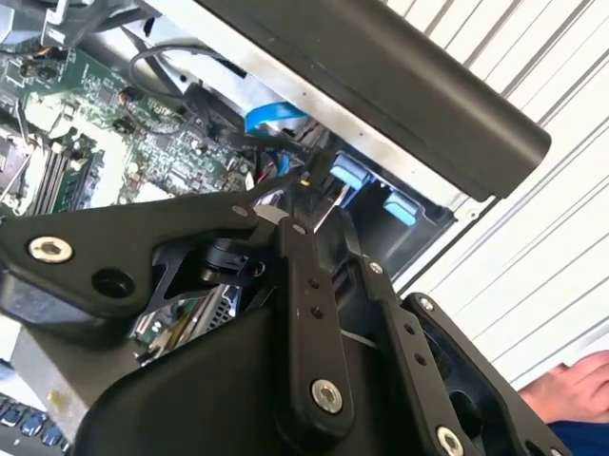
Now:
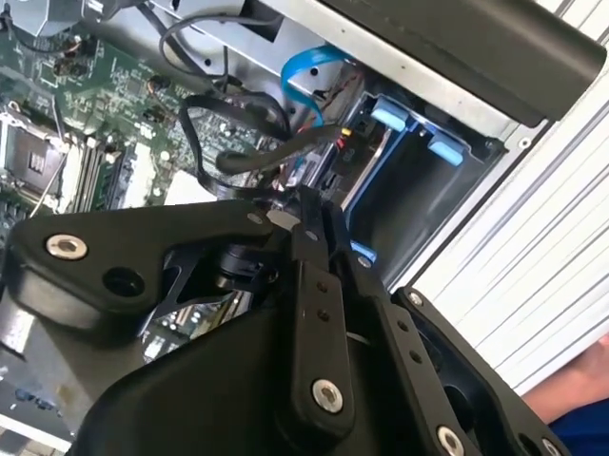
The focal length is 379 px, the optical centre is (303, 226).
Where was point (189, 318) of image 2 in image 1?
[150, 327]
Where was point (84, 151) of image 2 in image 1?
[48, 155]
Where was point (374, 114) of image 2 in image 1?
[333, 171]
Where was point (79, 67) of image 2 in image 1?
[48, 70]
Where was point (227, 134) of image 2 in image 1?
[198, 152]
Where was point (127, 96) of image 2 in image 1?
[98, 104]
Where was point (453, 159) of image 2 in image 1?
[406, 220]
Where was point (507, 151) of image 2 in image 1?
[457, 220]
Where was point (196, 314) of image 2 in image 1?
[157, 324]
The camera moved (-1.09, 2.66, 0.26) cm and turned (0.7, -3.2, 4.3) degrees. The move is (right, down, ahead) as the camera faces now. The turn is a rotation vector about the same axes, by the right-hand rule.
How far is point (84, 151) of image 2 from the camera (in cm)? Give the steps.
In image 1: (48, 155)
Lens distortion: small
Corrected for the turn = (48, 155) rotated by (-0.7, 3.2, -4.3) degrees = (74, 180)
Shift in y = 180 - 151 = 29 px
Pixels from centre = 180 - 226 = -46 px
Depth = (focal length × move down - pixels from centre × move ahead) / shift = (379 × 2.66 - (-46) × 0.26) / 29 = (1008.14 - (-11.96)) / 29 = 1020.1 / 29 = 35.2 cm
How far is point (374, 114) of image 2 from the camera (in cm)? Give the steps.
In image 1: (333, 171)
Lens distortion: small
Corrected for the turn = (333, 171) rotated by (-0.7, 3.2, -4.3) degrees = (350, 173)
Shift in y = 173 - 114 = 59 px
Pixels from centre = 173 - 226 = -53 px
Depth = (focal length × move down - pixels from centre × move ahead) / shift = (379 × 2.66 - (-53) × 0.26) / 59 = (1008.14 - (-13.78)) / 59 = 1021.92 / 59 = 17.3 cm
